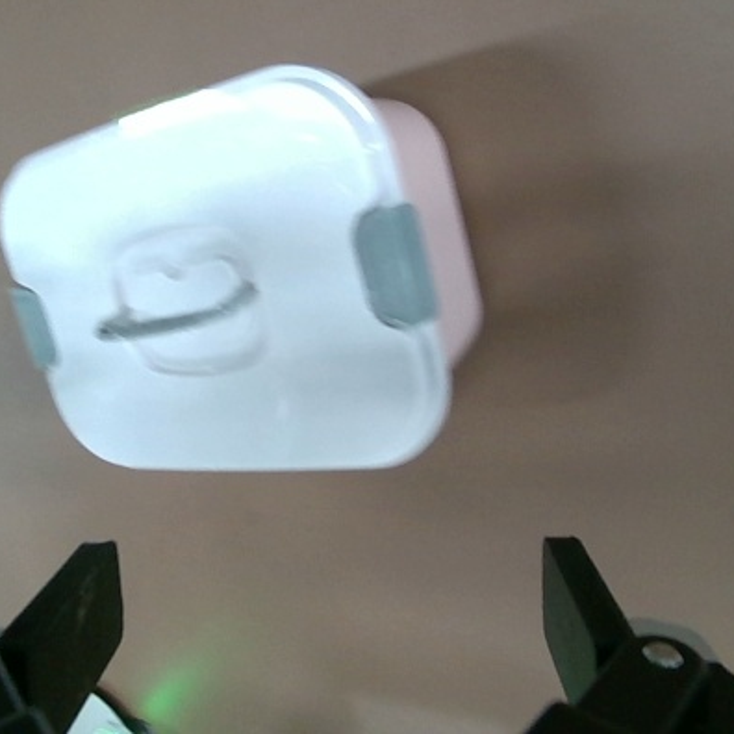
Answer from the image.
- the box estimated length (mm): 341
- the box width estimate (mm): 240
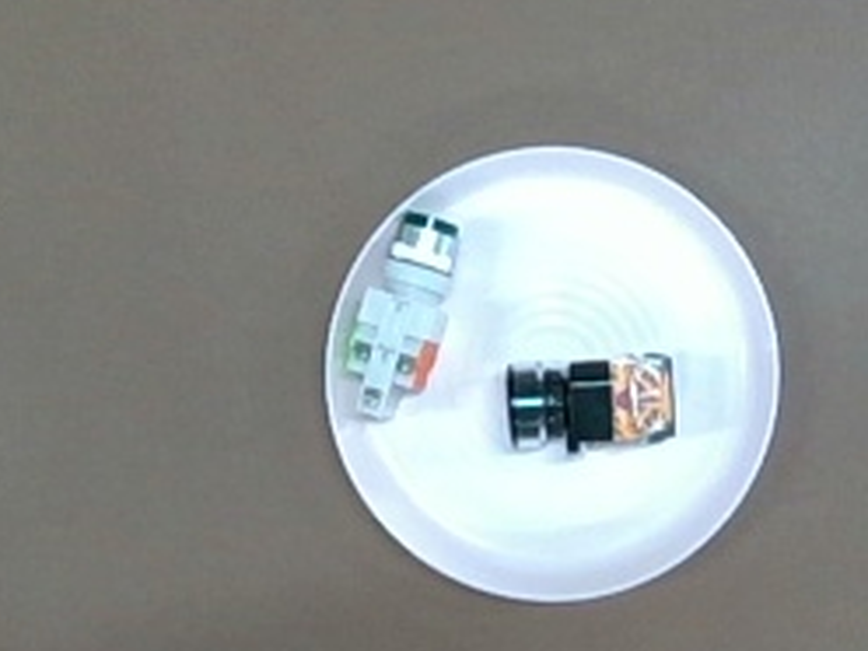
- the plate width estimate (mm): 183
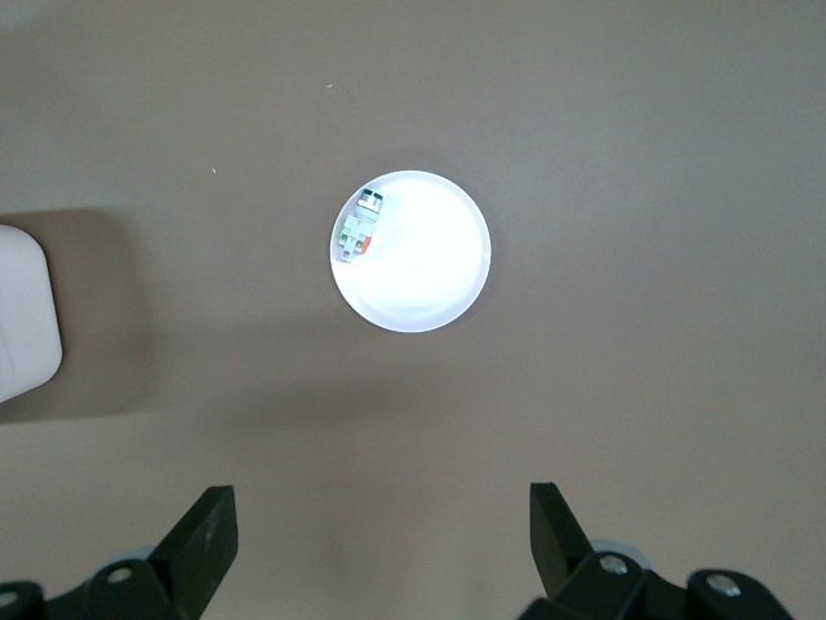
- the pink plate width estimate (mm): 185
